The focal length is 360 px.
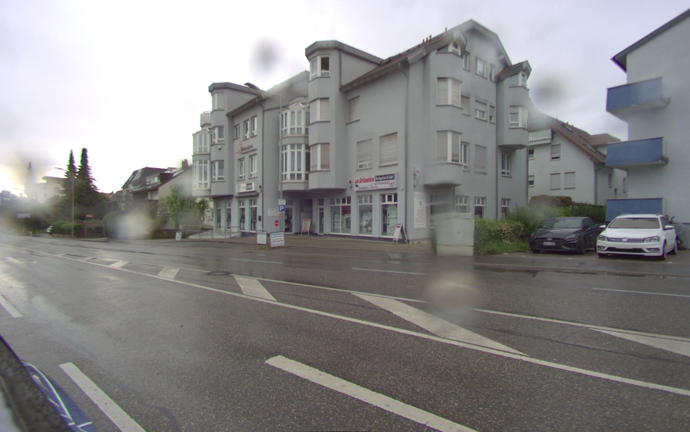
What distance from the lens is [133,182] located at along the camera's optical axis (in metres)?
71.8

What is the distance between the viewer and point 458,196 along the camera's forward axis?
2160 centimetres

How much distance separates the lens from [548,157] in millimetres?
35413

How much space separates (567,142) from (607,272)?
27176mm

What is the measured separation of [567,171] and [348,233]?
24.1 m

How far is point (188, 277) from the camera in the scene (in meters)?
9.93

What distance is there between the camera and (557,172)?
1366 inches

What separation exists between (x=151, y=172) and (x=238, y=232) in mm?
49402

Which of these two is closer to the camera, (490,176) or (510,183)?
(490,176)

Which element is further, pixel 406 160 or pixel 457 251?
pixel 406 160

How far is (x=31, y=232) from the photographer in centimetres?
6751

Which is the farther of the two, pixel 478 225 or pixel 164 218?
pixel 164 218

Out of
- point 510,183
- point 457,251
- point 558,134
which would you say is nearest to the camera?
point 457,251

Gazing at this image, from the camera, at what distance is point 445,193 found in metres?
20.8

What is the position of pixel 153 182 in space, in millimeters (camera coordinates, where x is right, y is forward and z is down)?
(-30521, 58817, -5128)

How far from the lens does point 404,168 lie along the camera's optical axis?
1919cm

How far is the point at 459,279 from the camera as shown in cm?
1318

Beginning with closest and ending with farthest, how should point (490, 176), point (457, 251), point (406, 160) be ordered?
point (457, 251), point (406, 160), point (490, 176)

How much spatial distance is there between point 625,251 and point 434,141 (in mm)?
10034

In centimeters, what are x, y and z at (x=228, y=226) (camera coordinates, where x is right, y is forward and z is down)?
(-962, 3090, 94)

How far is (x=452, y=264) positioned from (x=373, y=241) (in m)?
8.06

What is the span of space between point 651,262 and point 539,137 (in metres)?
28.2

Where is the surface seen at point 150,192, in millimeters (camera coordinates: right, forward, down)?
(-28288, 53608, -3254)
